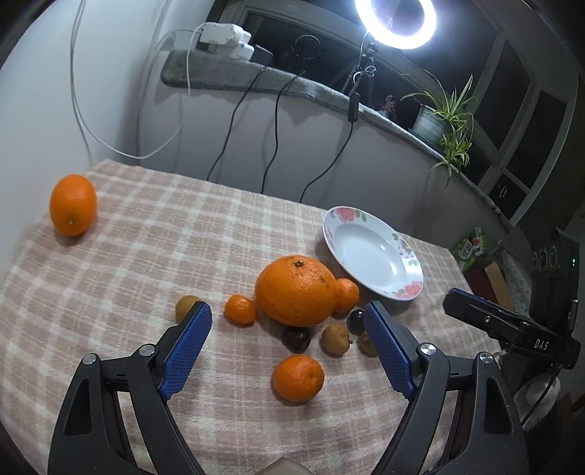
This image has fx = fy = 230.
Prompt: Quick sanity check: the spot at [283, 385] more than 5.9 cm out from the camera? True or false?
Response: True.

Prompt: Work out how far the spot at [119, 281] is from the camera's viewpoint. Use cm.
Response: 16

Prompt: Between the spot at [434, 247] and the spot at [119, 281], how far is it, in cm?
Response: 61

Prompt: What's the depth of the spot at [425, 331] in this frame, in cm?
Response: 26

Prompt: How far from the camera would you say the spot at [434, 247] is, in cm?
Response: 48

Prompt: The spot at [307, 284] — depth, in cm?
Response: 17

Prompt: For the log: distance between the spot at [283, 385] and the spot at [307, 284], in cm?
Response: 8

